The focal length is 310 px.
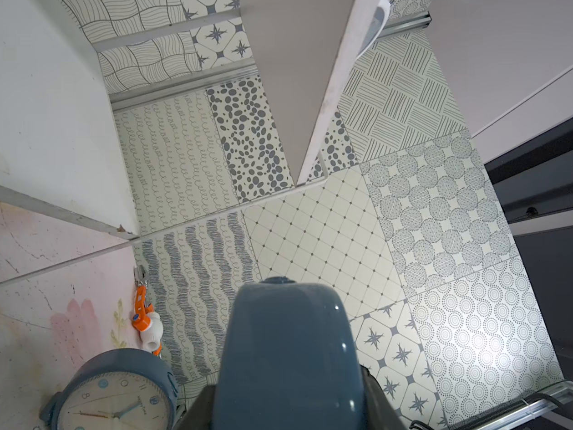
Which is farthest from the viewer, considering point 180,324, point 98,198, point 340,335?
point 180,324

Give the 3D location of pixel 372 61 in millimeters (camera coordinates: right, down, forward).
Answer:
(249, -417, 906)

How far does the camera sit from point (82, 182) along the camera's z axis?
21.7cm

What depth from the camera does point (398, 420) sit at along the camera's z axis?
0.075 meters

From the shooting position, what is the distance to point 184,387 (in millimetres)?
728

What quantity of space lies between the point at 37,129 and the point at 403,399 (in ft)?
2.831

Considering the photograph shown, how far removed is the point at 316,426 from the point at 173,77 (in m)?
0.908

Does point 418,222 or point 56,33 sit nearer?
point 56,33

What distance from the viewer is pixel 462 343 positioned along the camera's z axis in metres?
0.779

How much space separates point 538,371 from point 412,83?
80.5 cm

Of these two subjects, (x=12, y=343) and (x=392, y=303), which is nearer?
(x=12, y=343)

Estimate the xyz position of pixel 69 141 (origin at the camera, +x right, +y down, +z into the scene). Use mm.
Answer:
(-151, -47, 217)

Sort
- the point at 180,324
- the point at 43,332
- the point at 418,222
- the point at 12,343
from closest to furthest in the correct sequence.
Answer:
the point at 12,343
the point at 43,332
the point at 180,324
the point at 418,222

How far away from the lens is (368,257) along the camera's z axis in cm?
79.6

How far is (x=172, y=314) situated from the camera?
0.754m

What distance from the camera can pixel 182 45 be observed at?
0.742 m

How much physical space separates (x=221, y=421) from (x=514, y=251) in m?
0.982

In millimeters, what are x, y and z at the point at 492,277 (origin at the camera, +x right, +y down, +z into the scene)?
(549, 157, 808)

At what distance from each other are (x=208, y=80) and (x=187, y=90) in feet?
0.209

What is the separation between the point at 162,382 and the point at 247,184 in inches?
21.28

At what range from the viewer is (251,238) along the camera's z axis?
31.19 inches

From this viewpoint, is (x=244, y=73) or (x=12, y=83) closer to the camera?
(x=12, y=83)

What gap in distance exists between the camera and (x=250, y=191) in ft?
2.674
